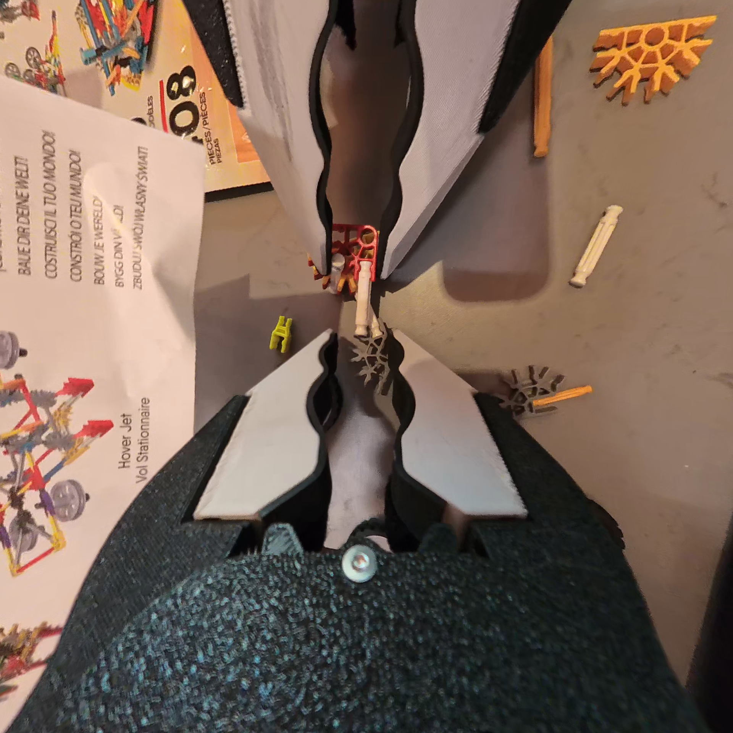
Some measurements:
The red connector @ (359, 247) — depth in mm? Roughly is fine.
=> The camera is 139 mm from the red connector @ (359, 247).
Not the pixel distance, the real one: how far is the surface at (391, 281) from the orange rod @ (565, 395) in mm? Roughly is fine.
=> They're about 98 mm apart.
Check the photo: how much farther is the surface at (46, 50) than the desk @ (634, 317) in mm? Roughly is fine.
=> By about 44 mm.
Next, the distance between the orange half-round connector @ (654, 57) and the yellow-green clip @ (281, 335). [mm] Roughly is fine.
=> Roughly 196 mm.
